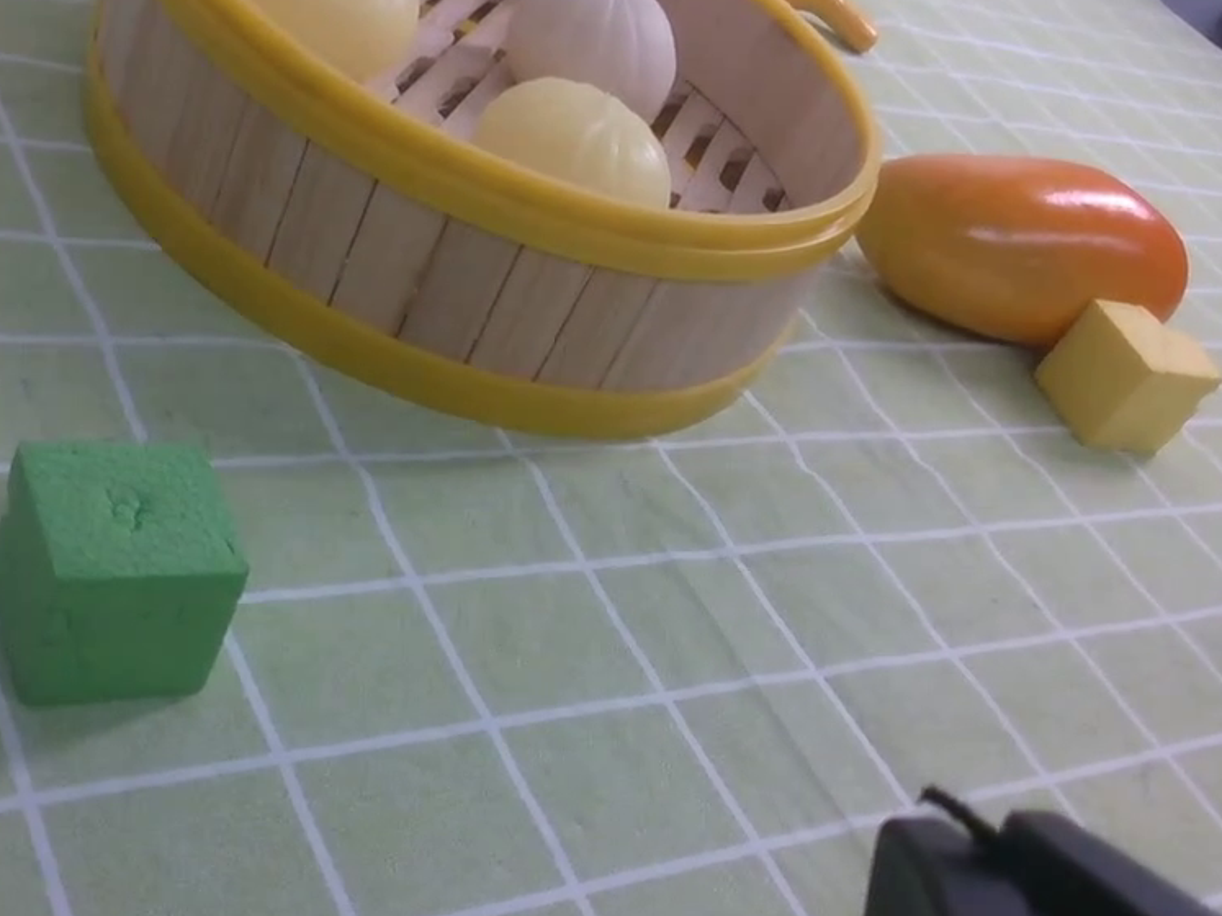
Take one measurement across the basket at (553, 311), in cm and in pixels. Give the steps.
Actual size ≈ 19.5 cm
Edge pixels: (120, 193), (871, 193)
Apparent size = 871 − 120 = 751 px
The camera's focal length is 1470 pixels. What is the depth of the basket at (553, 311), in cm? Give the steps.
Depth = focal length × actual size ÷ apparent size = 1470 × 19.5 ÷ 751 = 38.2 cm
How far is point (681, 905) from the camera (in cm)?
28.8
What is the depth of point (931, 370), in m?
0.477
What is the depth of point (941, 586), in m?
0.397
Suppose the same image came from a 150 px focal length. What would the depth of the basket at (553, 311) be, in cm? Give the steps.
Depth = focal length × actual size ÷ apparent size = 150 × 19.5 ÷ 751 = 3.9 cm
